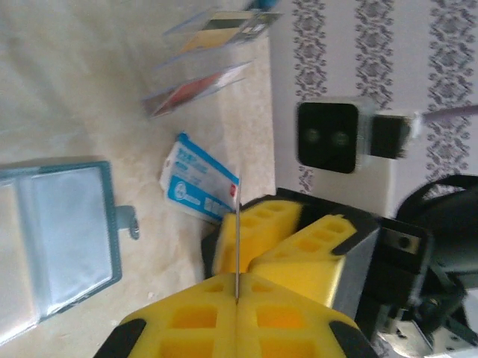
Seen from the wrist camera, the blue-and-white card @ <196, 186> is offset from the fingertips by 49 millimeters left.
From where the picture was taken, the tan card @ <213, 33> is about 264 millimeters away.
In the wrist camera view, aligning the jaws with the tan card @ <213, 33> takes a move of 21 millimeters left and 77 millimeters up.
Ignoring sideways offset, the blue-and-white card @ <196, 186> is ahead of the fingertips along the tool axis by 253 millimeters.
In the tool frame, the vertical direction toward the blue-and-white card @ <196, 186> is down.
